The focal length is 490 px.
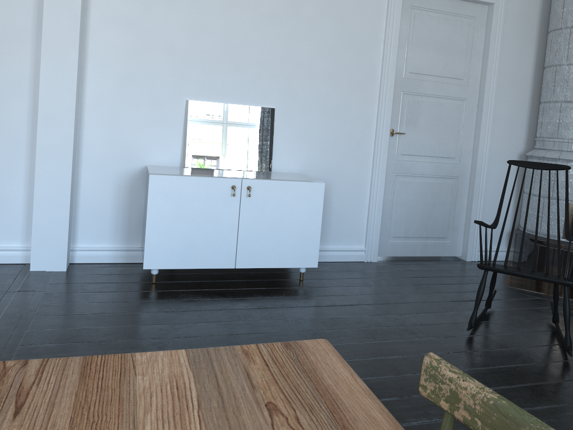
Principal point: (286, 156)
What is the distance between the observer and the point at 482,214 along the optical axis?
4561 mm

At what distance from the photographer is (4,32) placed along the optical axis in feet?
10.8

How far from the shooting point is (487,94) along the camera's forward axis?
4464 mm

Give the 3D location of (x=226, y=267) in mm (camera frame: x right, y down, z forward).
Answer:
(-405, 748, 3321)

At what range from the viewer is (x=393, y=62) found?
163 inches

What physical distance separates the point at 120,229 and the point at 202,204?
0.81m

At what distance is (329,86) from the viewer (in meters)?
4.03

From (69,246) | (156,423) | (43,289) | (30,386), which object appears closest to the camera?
(156,423)

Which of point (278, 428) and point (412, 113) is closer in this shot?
point (278, 428)

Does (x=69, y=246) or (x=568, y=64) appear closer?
(x=69, y=246)

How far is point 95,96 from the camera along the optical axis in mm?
3505

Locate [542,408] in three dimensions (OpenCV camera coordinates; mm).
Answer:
(1094, 1078, 2107)

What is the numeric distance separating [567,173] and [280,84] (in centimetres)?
213

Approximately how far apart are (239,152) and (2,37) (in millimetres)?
1794

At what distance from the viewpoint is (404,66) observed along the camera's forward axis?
4.28 meters

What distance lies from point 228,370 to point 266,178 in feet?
21.0

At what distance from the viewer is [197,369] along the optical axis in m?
0.79

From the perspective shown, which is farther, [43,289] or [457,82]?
[457,82]

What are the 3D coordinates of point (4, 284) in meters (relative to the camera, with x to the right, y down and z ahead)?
(-1.73, 0.79, 3.02)

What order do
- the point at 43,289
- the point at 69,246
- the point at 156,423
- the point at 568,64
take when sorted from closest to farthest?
the point at 156,423 < the point at 43,289 < the point at 69,246 < the point at 568,64

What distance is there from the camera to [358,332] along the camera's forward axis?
2738 millimetres

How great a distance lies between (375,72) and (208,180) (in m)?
1.78

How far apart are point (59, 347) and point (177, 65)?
209 centimetres
